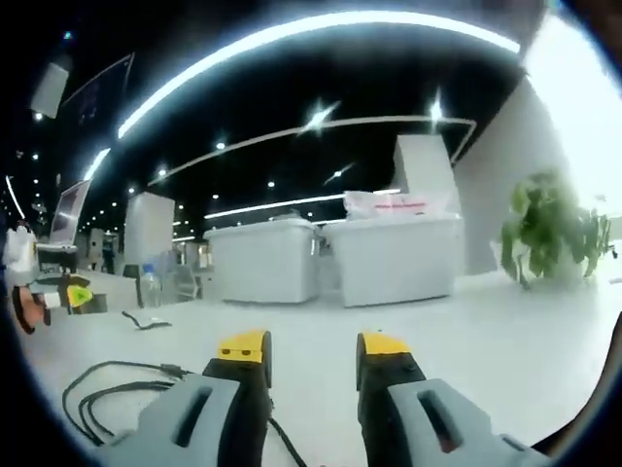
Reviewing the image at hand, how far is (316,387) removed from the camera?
181 mm

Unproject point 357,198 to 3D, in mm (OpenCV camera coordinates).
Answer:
(110, -103, 592)

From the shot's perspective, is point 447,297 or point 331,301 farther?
point 331,301

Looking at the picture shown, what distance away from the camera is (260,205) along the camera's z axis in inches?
189.98

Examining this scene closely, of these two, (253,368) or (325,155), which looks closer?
(253,368)

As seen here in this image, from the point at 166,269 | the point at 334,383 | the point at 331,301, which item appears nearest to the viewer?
the point at 334,383

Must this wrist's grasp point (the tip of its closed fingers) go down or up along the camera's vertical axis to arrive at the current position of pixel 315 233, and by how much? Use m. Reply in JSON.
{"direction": "up", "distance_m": 0.056}

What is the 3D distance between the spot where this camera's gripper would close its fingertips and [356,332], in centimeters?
27.1

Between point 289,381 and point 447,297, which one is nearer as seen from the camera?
point 289,381

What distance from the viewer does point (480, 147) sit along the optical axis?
7.518 ft

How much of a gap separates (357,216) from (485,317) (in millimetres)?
431

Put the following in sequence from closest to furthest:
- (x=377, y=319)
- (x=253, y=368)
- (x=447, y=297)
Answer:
(x=253, y=368)
(x=377, y=319)
(x=447, y=297)

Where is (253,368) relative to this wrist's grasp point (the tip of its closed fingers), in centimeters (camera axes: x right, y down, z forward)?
(-4.2, 0.5, -5.2)

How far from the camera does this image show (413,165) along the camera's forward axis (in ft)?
8.317

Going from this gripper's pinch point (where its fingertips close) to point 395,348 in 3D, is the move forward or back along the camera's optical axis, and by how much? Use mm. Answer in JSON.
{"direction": "back", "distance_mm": 44}

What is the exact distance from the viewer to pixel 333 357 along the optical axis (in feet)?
0.849

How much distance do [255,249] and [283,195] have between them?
4.406 metres

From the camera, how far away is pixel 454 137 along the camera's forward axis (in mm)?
2580

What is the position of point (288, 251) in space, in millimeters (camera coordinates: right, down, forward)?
(-100, 55, 644)

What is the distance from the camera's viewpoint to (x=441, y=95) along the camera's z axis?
1881 mm

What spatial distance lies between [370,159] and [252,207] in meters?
2.969

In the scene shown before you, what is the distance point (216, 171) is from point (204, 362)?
4400 mm

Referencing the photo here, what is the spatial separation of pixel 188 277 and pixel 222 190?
2.562 meters

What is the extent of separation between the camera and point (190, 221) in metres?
4.758

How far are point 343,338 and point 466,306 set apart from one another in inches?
12.04

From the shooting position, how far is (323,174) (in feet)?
13.829

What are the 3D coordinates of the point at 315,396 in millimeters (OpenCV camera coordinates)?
(-5, 166, 163)
